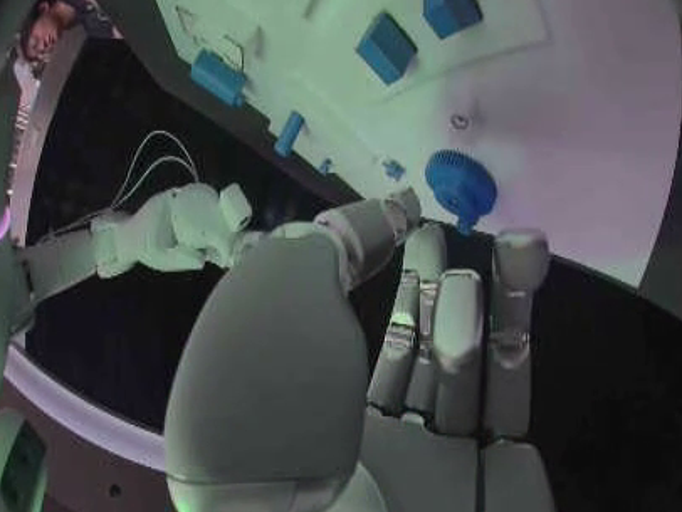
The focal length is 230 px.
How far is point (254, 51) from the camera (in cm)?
14.7
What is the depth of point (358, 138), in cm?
20.2
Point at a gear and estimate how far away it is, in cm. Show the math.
Pixel: (459, 182)
Edge pixels: (435, 152), (486, 214)
Size in the image = √((486 - 435)² + (214 - 152)²) = 80 px
Actual size ≈ 5.6 cm
Distance = focal length · actual size / size in the image = 230 · 5.6 / 80 = 16.1 cm
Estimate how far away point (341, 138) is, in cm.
21.5
